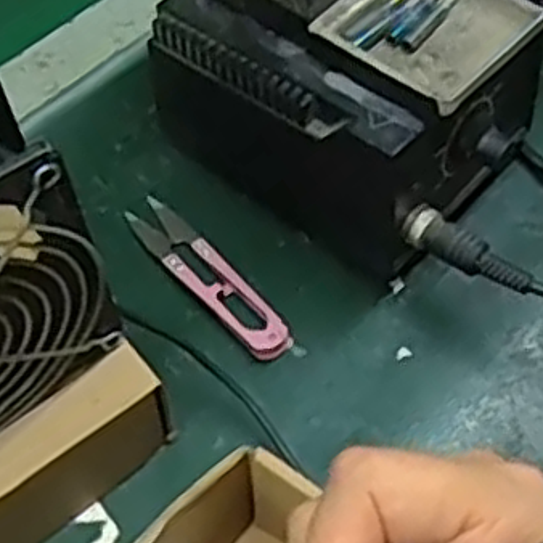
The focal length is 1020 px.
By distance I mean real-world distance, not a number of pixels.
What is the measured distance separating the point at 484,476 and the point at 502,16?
241mm

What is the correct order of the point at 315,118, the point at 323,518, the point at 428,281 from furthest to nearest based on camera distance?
the point at 428,281 > the point at 315,118 > the point at 323,518

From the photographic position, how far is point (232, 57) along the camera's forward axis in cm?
43.2

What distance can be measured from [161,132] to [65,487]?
19.0cm

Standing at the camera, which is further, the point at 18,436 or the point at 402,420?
the point at 402,420

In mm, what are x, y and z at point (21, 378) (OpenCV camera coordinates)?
(-87, 37, 360)

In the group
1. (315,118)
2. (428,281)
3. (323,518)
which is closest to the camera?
(323,518)

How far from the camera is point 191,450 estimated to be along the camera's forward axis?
427 mm

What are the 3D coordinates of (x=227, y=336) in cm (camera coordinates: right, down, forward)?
(-1.9, 2.9, 45.1)

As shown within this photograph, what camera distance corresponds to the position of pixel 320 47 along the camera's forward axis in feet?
1.36

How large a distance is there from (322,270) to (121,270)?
92 millimetres

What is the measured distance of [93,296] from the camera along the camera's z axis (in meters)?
0.35

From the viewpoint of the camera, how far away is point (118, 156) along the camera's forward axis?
50.6cm

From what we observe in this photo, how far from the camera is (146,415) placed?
0.41m

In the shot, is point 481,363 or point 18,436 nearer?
point 18,436

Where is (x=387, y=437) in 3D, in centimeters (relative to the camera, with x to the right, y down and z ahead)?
(4.9, 6.9, 42.6)

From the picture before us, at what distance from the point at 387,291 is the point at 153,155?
13.7cm

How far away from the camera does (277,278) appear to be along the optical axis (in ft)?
1.54

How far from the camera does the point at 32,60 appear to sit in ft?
1.76

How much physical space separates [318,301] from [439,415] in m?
0.07

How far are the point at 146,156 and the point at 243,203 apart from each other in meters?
0.06

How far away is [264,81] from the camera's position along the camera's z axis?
1.383 feet

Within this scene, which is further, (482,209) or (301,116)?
(482,209)
